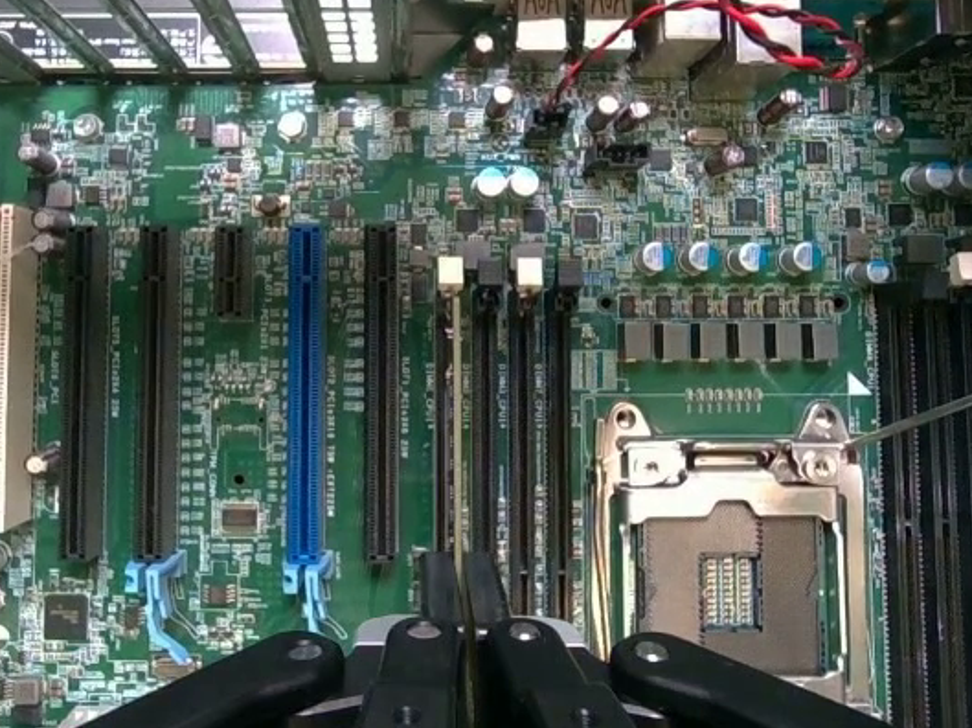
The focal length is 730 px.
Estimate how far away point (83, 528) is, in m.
0.195
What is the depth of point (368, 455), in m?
0.200
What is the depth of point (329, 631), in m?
0.198
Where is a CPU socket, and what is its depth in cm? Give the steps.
Position in the image: (728, 563)
Endpoints: (600, 556), (866, 554)
Span in the image = sqrt((866 - 600)^2 + (556 - 554)^2) = 266 px
Physical span ≈ 7.4 cm
Depth = focal length * physical span / span in the image = 730 * 7.4 / 266 = 20.3 cm
